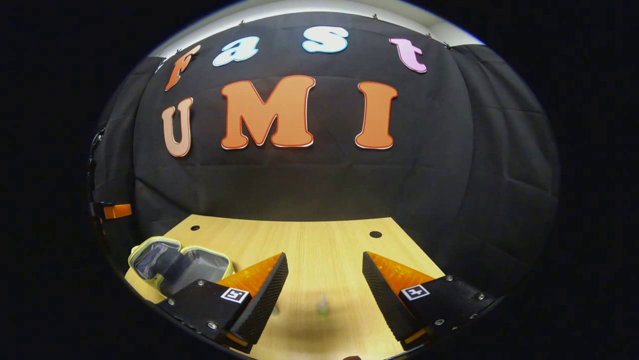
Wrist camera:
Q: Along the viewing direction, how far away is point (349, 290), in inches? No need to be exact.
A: 14 in
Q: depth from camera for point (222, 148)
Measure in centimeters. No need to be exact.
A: 55 cm
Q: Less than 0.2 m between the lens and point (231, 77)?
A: no
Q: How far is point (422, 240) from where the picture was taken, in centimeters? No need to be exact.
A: 76 cm
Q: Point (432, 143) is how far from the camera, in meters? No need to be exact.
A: 0.59 m
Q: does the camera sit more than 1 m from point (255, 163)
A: no
